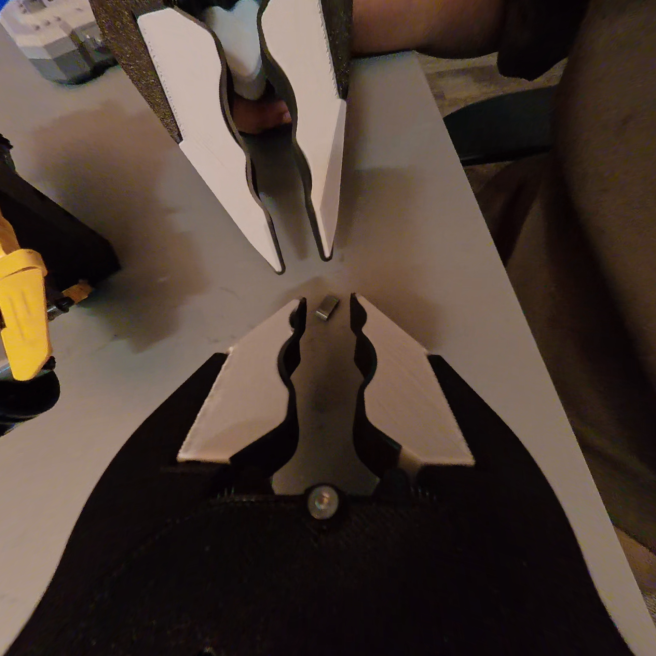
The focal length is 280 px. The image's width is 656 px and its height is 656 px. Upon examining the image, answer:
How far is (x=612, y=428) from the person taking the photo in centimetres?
14.6

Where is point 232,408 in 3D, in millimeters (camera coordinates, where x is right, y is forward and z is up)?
(-26, 75, -22)

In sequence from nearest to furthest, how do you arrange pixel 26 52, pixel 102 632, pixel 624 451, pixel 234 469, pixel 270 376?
pixel 102 632
pixel 234 469
pixel 270 376
pixel 624 451
pixel 26 52

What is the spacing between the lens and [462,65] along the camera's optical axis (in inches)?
55.93

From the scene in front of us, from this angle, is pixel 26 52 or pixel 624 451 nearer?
pixel 624 451

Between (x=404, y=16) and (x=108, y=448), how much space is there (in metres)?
0.360

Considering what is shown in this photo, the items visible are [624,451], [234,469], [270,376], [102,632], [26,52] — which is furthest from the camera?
[26,52]

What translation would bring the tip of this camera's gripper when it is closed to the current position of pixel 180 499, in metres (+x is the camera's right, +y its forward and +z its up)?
(-0.030, -0.097, -0.049)

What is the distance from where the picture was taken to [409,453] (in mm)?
65

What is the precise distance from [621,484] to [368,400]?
18.3 cm

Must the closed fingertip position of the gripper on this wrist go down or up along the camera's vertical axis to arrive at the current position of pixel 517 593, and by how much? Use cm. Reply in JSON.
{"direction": "down", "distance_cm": 5.5}

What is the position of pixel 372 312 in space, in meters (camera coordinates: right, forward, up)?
(0.019, 0.117, 0.007)

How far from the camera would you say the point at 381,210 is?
0.191 meters

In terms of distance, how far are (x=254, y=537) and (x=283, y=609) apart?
0.011 meters

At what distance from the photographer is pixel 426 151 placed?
0.208 metres

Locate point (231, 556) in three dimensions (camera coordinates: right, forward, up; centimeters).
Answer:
(-1.6, 4.5, -3.7)

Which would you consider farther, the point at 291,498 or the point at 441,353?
the point at 441,353

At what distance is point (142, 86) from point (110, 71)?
22.0 cm

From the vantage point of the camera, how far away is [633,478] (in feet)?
0.483

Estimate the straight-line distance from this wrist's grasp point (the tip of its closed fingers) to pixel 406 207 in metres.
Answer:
0.097

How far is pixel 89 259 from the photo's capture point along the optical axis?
0.519 ft

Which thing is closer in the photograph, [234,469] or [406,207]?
[234,469]

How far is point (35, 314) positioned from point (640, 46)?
0.893ft

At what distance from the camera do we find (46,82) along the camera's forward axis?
23.3 centimetres

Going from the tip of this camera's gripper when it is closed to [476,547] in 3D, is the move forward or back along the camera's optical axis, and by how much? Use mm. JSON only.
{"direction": "back", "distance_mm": 106}

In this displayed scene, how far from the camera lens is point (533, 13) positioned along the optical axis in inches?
8.33

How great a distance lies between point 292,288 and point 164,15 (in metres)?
0.121
